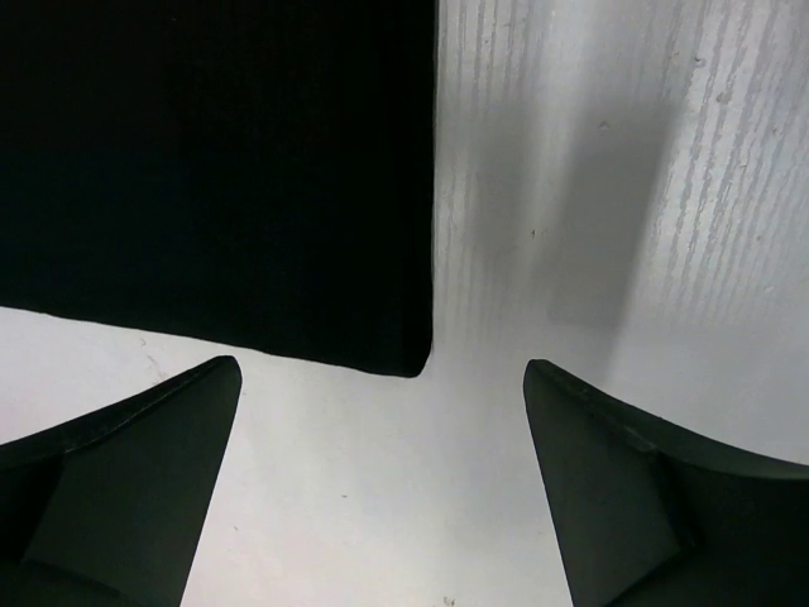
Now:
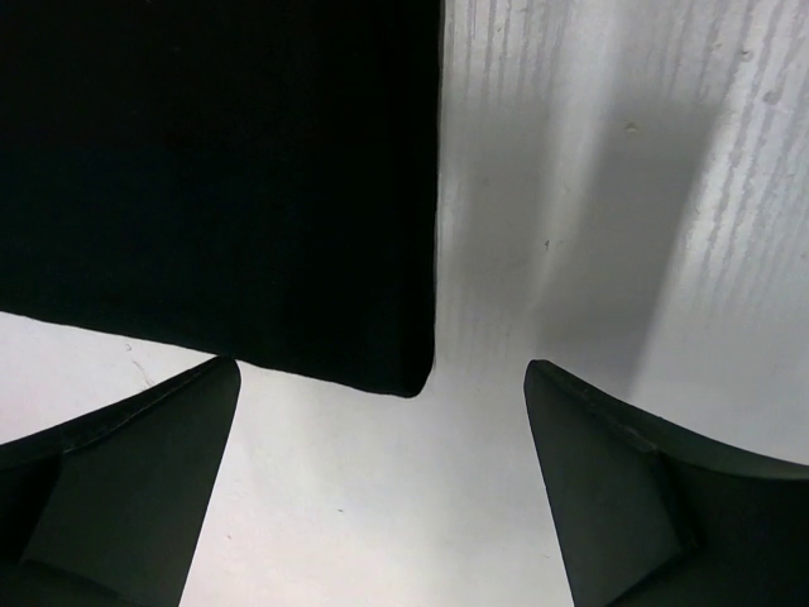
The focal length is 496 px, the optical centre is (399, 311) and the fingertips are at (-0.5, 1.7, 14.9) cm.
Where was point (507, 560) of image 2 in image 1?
[504, 545]
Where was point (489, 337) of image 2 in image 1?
[483, 320]
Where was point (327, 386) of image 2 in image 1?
[333, 370]
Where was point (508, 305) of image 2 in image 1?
[499, 290]
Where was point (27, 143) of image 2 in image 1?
[53, 148]
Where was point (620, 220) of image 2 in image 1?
[596, 209]
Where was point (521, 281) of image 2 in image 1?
[510, 268]
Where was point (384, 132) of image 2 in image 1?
[386, 133]
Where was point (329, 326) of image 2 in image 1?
[335, 313]
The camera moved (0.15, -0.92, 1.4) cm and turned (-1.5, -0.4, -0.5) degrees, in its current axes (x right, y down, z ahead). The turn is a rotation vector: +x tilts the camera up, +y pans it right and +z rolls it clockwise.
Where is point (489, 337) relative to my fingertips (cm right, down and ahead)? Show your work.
In image 1: (483, 320)
Lens distortion: small
Corrected for the turn = (483, 320) rotated by (1.5, 0.4, 0.5) degrees = (487, 308)
Parallax in y = 308 - 337 = -29 px
Pixels from centre = 308 - 311 = -3 px
Depth = (focal length × move down - pixels from centre × move ahead) / parallax = (496 × (-0.92) - (-3) × 1.4) / (-29) = (-456.32 - (-4.2)) / (-29) = -452.12 / (-29) = 15.6 cm
Right of the camera = (x - centre x) × depth / focal length = (489 - 399) × 15.6 / 496 = 2.8 cm
Down from the camera = (y - centre y) × depth / focal length = (337 - 311) × 15.6 / 496 = 0.8 cm
Offset = (right, down, depth) - fingertips = (2.8, 0.8, 15.6) - (-0.5, 1.7, 14.9) = (3.3, -0.9, 0.7) cm
If I closed now, would that point be between the fingertips? maybe
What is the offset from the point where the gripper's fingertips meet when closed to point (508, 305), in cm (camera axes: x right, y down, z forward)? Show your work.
In image 1: (499, 290)
Lens distortion: small
Corrected for the turn = (499, 290) rotated by (1.5, 0.4, 0.5) degrees = (503, 278)
Parallax in y = 278 - 305 = -27 px
Pixels from centre = 278 - 311 = -33 px
Depth = (focal length × move down - pixels from centre × move ahead) / parallax = (496 × (-0.92) - (-33) × 1.4) / (-27) = (-456.32 - (-46.2)) / (-27) = -410.12 / (-27) = 15.2 cm
Right of the camera = (x - centre x) × depth / focal length = (508 - 399) × 15.2 / 496 = 3.3 cm
Down from the camera = (y - centre y) × depth / focal length = (305 - 311) × 15.2 / 496 = -0.2 cm
Offset = (right, down, depth) - fingertips = (3.3, -0.2, 15.2) - (-0.5, 1.7, 14.9) = (3.8, -1.9, 0.3) cm
If I closed now, would that point be between the fingertips? no
